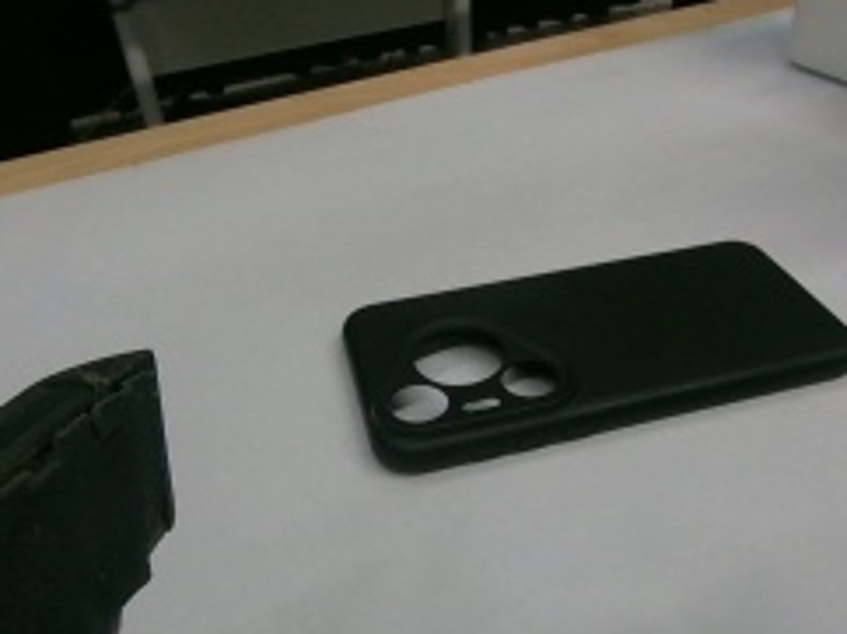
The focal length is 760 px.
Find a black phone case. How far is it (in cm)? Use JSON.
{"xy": [645, 338], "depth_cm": 25.3}
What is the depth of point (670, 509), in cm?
21.0
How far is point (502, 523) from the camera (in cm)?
20.8
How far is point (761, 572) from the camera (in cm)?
19.4
